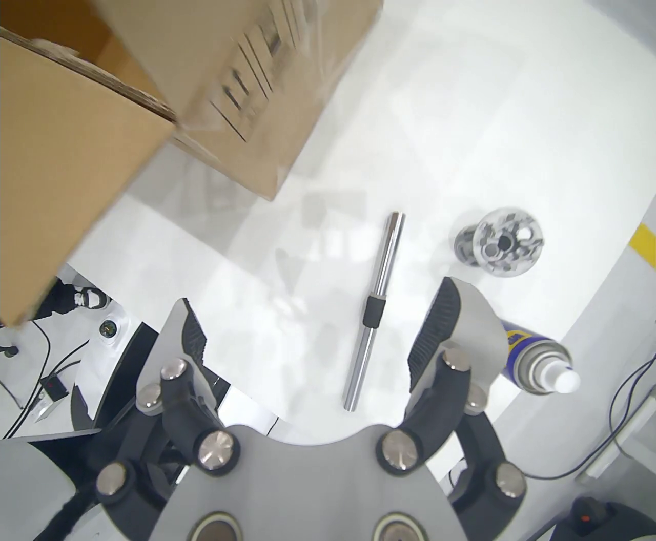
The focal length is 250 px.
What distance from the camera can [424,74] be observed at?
0.25 m

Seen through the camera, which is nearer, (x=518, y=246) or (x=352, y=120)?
(x=518, y=246)

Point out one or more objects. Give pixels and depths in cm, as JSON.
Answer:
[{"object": "metal rod", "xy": [374, 313], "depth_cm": 26.5}, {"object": "spray can", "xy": [538, 361], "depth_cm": 16.9}, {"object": "metal spool", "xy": [500, 241], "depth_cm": 20.6}]

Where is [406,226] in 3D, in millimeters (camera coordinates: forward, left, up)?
(267, -94, 51)

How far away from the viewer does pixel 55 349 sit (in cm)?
100.8

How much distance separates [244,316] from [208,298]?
49mm

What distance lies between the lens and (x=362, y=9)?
200mm

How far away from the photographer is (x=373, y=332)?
27.2cm

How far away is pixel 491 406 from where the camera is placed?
0.27 meters

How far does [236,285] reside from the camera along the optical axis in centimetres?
29.6

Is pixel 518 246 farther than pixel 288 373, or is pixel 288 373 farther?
pixel 288 373

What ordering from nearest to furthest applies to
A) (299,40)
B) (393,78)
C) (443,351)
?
(443,351) → (299,40) → (393,78)

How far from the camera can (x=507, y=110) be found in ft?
0.79

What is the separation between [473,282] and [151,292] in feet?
1.25

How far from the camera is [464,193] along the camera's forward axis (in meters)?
0.26

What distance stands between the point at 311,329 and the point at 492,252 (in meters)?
0.20

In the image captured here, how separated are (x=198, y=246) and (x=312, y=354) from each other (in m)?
0.19

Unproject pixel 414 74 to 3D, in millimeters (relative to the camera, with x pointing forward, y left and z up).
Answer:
(249, -102, 216)
